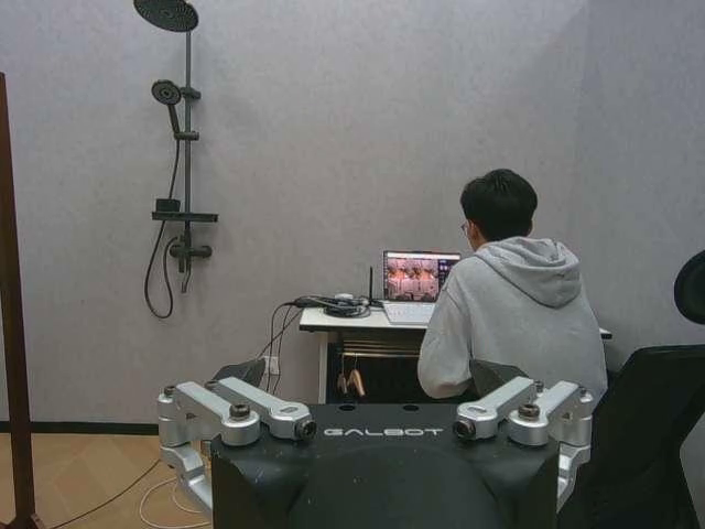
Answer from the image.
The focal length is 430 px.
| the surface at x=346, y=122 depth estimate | 6.6 feet. |
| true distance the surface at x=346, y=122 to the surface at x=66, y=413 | 6.6 feet. |
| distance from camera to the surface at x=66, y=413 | 7.1 feet. |
